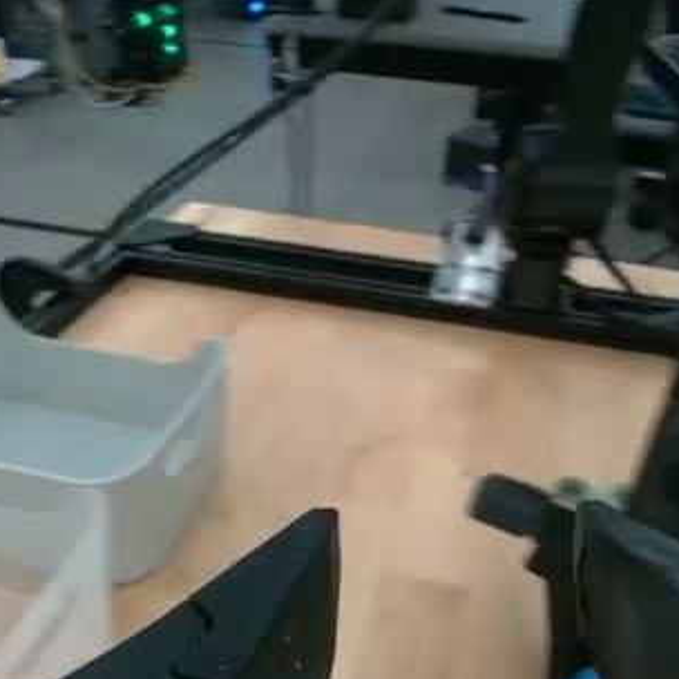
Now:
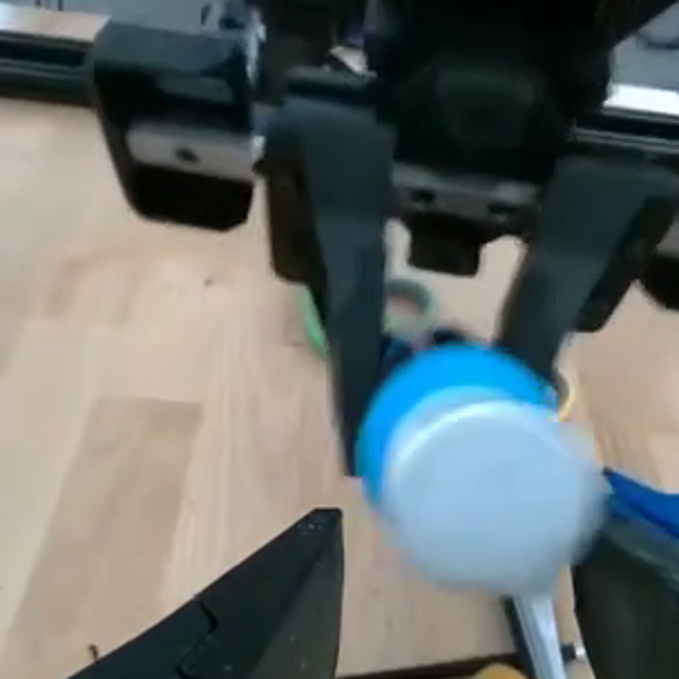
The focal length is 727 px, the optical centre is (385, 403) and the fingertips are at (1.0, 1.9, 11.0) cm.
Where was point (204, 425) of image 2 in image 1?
[471, 607]
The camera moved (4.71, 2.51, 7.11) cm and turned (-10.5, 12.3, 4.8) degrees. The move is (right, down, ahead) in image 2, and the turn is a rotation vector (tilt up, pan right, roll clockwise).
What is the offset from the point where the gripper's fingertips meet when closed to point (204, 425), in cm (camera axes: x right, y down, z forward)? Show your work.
Match in image 1: (471, 607)
Lens distortion: small
Corrected for the turn = (471, 607) rotated by (10.5, -12.3, -4.8) degrees = (325, 467)
Parallax in x = 325 - 204 = 121 px
Pixels from centre = 325 - 385 = -60 px
Depth = (focal length · move right - pixels from centre · move ahead) / parallax = (727 · 4.71 - (-60) · 7.11) / 121 = (3424.17 - (-426.6)) / 121 = 3850.77 / 121 = 31.8 cm
Right of the camera = (x - centre x) · depth / focal length = (204 - 385) · 31.8 / 727 = -7.9 cm
Down from the camera = (y - centre y) · depth / focal length = (425 - 403) · 31.8 / 727 = 1.0 cm
Offset = (right, down, depth) - fingertips = (-7.9, 1.0, 31.8) - (1.0, 1.9, 11.0) = (-8.9, -0.9, 20.8) cm
Between the fingers? no
